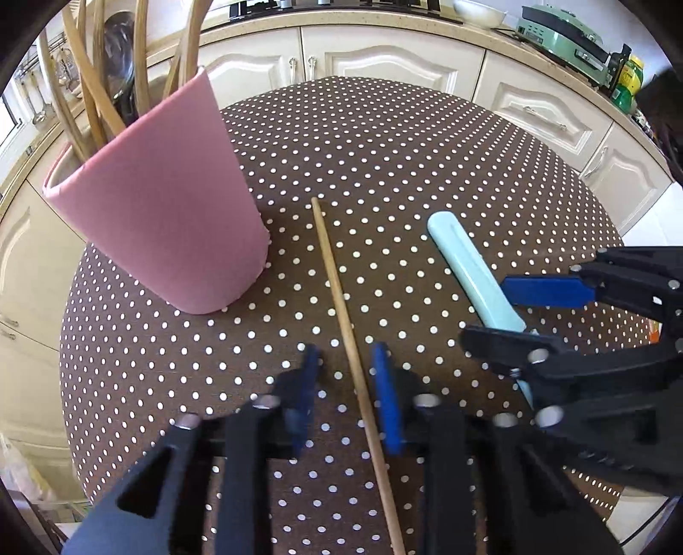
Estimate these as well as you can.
What distance is point <156, 208> from the camera at? It's about 0.067 m away.
What distance is point <516, 188> from the camera at? It's about 0.172 m away.
What distance is point <150, 298> from the camera at? It's about 0.136 m away.
What distance is point <302, 233> from the camera at? It's about 0.152 m away.
